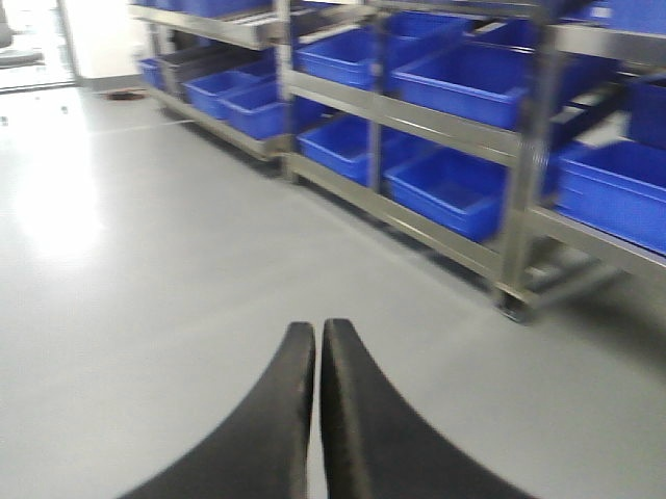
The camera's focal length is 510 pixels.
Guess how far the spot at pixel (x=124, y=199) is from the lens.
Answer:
The spot at pixel (x=124, y=199) appears at a camera distance of 249.7 centimeters.
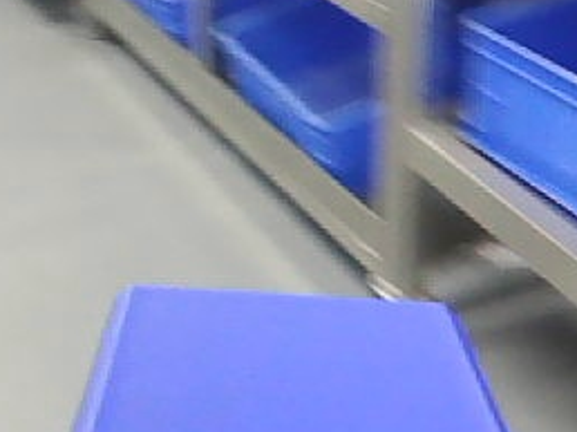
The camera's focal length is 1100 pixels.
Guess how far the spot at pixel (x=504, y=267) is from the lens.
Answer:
The spot at pixel (x=504, y=267) appears at a camera distance of 176.4 centimeters.
